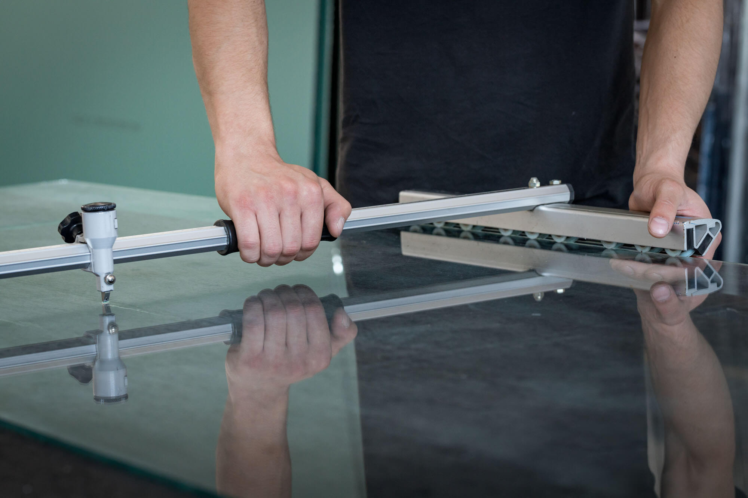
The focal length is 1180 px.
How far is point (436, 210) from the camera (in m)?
1.011
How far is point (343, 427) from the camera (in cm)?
61.8
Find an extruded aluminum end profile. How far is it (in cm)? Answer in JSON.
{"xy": [594, 223], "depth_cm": 101.1}
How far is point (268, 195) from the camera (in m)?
0.912
